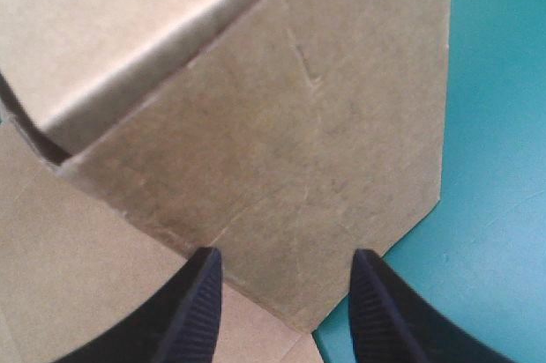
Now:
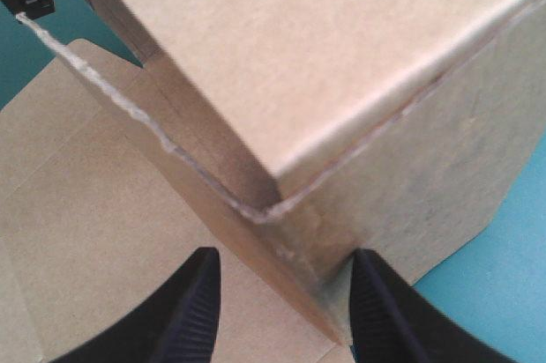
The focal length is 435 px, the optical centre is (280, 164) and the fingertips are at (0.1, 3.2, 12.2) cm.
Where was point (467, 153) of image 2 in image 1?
[340, 118]
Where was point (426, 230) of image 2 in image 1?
[344, 204]
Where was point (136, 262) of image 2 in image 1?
[108, 280]
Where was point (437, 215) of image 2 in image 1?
[348, 188]
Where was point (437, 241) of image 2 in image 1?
[372, 219]
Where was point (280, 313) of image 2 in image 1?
[246, 313]
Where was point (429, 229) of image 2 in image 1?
[348, 204]
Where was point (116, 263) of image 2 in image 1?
[90, 283]
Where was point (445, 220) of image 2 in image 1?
[367, 194]
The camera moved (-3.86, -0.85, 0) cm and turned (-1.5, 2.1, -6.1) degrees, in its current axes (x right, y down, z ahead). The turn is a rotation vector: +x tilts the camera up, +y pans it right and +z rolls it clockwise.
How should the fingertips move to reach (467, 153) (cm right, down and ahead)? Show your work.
In image 1: (340, 118)
Lens distortion: small
Without the rotation = (340, 118) rotated by (1.5, -2.1, 6.1) degrees = (329, 112)
Disparity in x = 329 − 467 = -138 px
Pixels from centre = 329 − 280 = 49 px
Depth = (focal length × move right − pixels from centre × move ahead) / disparity = (435 × (-3.86) − 49 × 0) / (-138) = (-1679.1 − 0) / (-138) = -1679.1 / (-138) = 12.2 cm
Right of the camera = (x − centre x) × depth / focal length = (467 − 280) × 12.2 / 435 = 5.2 cm
Down from the camera = (y − centre y) × depth / focal length = (153 − 164) × 12.2 / 435 = -0.3 cm
From the fingertips = (right, down, depth) − fingertips = (5.2, -0.3, 12.2) − (0.1, 3.2, 12.2) = (5.1, -3.5, 0.0) cm
Between the fingers? no
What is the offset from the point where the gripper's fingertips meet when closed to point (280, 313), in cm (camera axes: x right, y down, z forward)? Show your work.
In image 1: (246, 313)
Lens distortion: small
Without the rotation = (246, 313) rotated by (1.5, -2.1, 6.1) degrees = (215, 296)
Disparity in x = 215 − 280 = -65 px
Pixels from centre = 215 − 280 = -65 px
Depth = (focal length × move right − pixels from centre × move ahead) / disparity = (435 × (-3.86) − (-65) × 0) / (-65) = (-1679.1 − 0) / (-65) = -1679.1 / (-65) = 25.8 cm
Right of the camera = (x − centre x) × depth / focal length = (280 − 280) × 25.8 / 435 = 0.0 cm
Down from the camera = (y − centre y) × depth / focal length = (313 − 164) × 25.8 / 435 = 8.8 cm
From the fingertips = (right, down, depth) − fingertips = (0.0, 8.8, 25.8) − (0.1, 3.2, 12.2) = (-0.1, 5.6, 13.6) cm
Between the fingers? no
